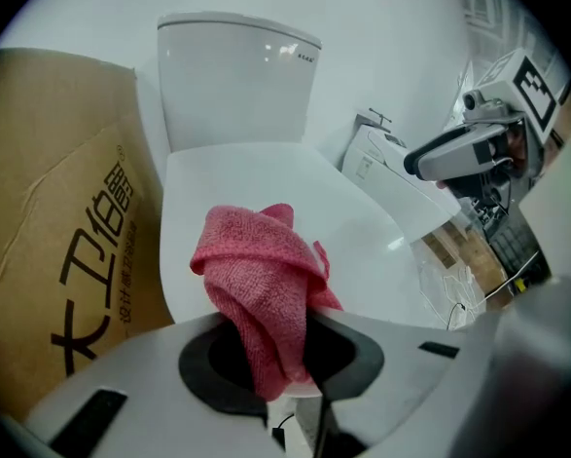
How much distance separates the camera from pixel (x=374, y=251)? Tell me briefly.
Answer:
The distance from the camera to pixel (x=374, y=251) is 20.2 cm.
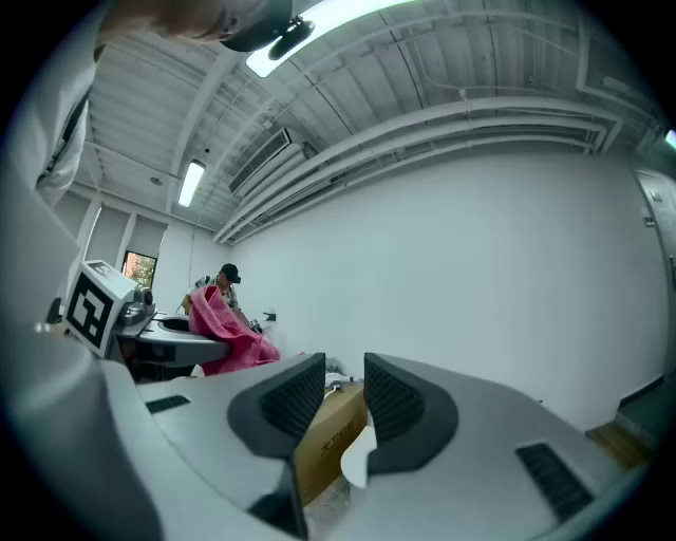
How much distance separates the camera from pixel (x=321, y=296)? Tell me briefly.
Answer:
The distance from the camera to pixel (x=321, y=296) is 158.1 cm.
